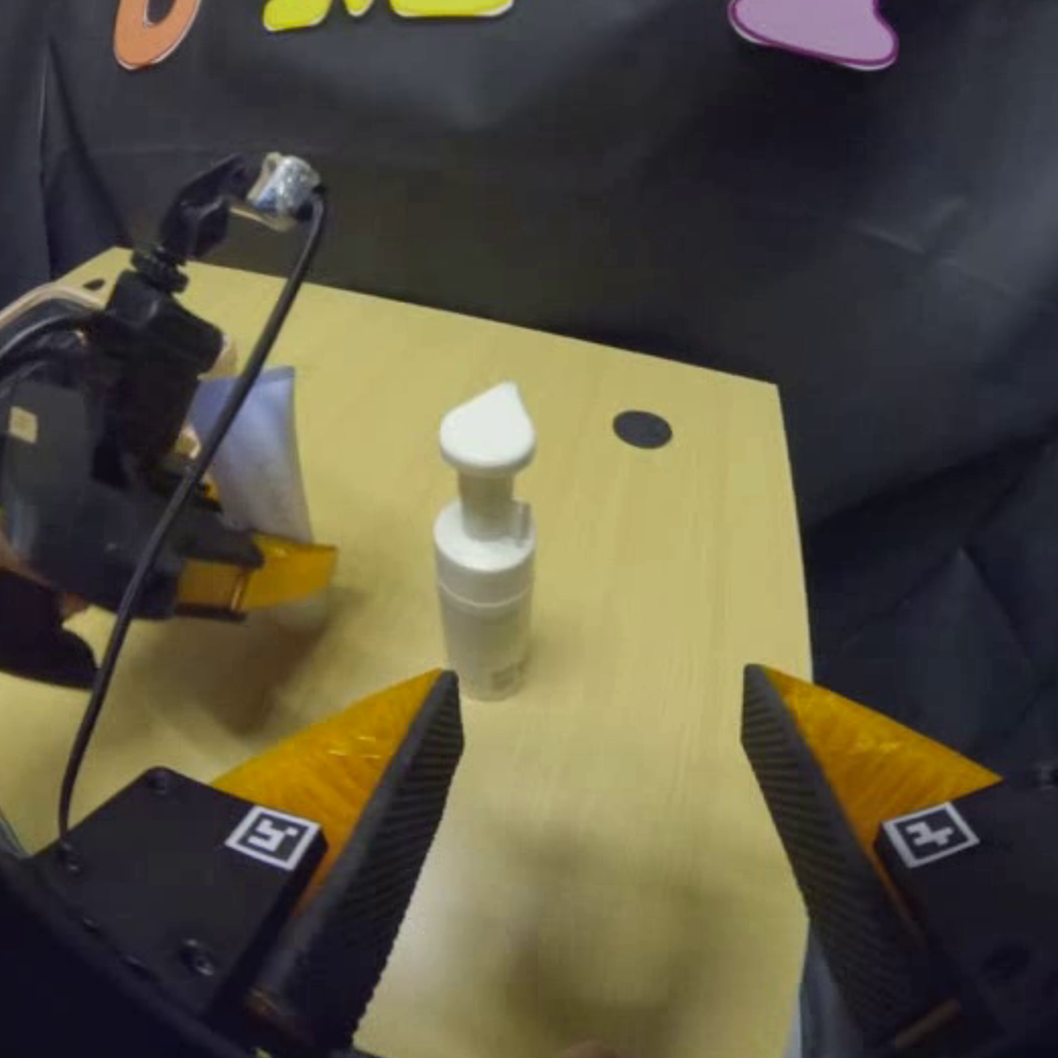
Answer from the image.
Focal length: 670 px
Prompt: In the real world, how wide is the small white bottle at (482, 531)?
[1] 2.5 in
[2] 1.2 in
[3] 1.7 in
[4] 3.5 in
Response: 3

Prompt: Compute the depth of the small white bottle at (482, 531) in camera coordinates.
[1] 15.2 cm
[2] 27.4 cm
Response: 2

